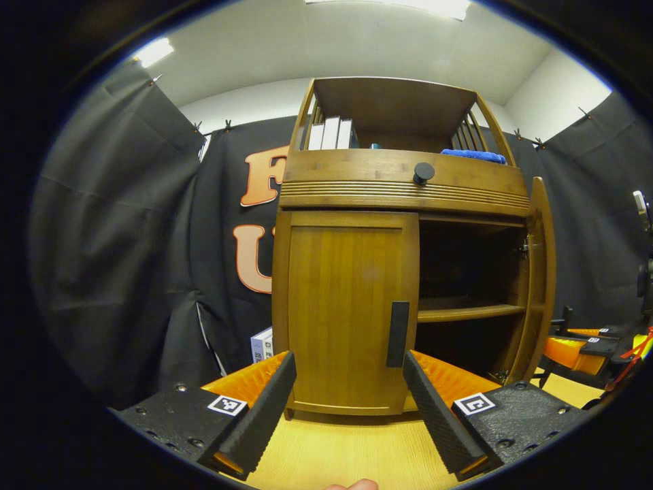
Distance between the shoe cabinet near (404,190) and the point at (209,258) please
871 mm
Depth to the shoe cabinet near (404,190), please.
385 mm
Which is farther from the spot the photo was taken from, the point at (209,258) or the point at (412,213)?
The point at (209,258)
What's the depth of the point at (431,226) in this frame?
445 mm
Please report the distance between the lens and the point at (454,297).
563 mm
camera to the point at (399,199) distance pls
383 mm
